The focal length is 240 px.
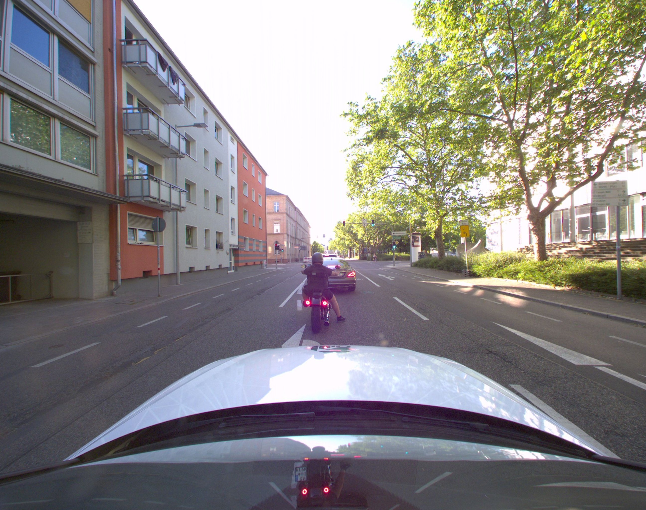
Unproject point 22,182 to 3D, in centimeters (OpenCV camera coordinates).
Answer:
(-804, -185, 637)

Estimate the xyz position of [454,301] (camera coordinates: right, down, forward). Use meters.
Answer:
(4.10, 1.52, 7.80)

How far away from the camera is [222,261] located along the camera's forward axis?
18.9 m

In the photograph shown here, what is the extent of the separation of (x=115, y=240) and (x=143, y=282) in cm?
250

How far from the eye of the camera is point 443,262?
18.8 metres

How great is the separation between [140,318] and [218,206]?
1422 cm

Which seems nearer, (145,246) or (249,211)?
(145,246)

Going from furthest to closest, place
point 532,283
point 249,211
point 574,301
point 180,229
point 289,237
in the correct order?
point 289,237 → point 249,211 → point 180,229 → point 532,283 → point 574,301

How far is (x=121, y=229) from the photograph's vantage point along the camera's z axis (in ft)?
32.4

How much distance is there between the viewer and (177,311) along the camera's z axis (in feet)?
24.2

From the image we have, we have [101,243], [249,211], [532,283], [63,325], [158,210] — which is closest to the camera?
[63,325]

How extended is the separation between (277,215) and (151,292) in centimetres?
3925

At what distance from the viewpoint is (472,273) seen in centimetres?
1450

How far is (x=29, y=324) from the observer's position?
19.1 ft

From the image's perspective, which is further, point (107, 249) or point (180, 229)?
point (180, 229)

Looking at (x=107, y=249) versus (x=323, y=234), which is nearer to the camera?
(x=107, y=249)

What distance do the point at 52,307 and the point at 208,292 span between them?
4.73 m

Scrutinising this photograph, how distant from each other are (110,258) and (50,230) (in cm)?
216

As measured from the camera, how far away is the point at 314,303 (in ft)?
15.3

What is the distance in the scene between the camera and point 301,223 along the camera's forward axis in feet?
234

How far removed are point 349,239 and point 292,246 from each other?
2299cm

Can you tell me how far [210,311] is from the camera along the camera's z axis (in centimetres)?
712

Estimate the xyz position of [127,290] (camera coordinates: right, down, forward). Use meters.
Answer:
(-8.52, 1.55, 10.29)
